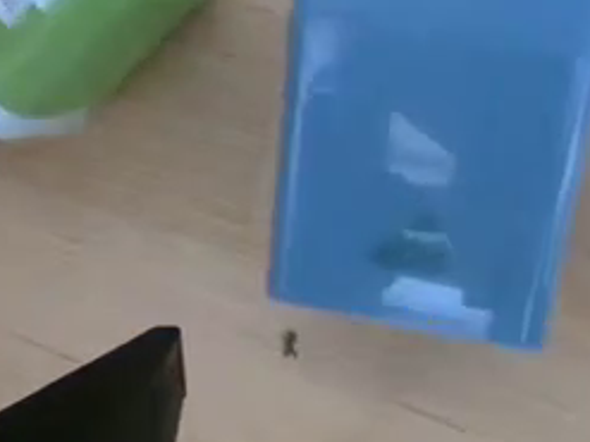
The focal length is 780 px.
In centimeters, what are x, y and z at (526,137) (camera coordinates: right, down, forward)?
(3.2, -1.2, 10.7)

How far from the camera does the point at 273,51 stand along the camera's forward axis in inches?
5.58

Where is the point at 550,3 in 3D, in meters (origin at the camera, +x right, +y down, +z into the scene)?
(0.035, -0.029, 0.103)

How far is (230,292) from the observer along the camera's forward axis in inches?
6.16

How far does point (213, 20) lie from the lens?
5.66 inches

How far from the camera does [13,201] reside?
0.545ft

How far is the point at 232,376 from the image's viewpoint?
0.16 meters

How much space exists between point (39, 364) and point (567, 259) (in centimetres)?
11.6

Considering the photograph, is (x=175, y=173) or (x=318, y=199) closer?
(x=318, y=199)

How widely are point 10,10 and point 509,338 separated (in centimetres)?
9.0

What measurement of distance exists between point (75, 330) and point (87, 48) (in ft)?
0.24

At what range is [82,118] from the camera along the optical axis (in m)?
0.15

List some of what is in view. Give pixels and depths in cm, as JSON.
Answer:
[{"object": "light-blue blocky plastic charger", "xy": [438, 144], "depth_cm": 11.1}]

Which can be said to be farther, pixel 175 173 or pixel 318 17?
pixel 175 173

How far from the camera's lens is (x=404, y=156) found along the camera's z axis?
0.370 feet

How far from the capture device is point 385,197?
0.377 ft

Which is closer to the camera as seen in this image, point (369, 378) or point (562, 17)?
point (562, 17)
